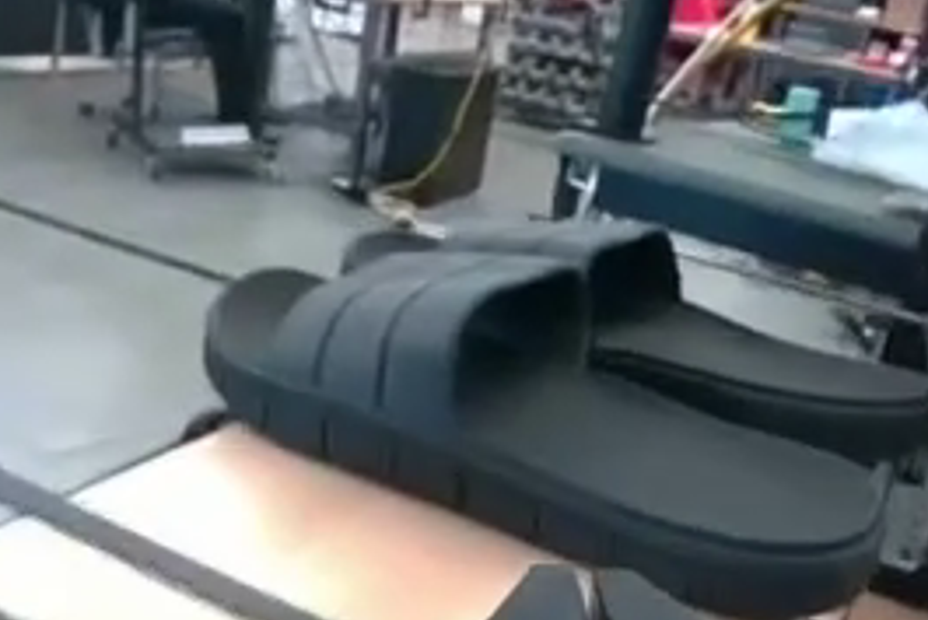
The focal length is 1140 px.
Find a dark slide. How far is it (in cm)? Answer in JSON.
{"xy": [407, 369], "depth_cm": 35.7}
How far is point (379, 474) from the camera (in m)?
0.367
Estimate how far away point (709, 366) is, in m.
0.450
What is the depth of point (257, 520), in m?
0.347
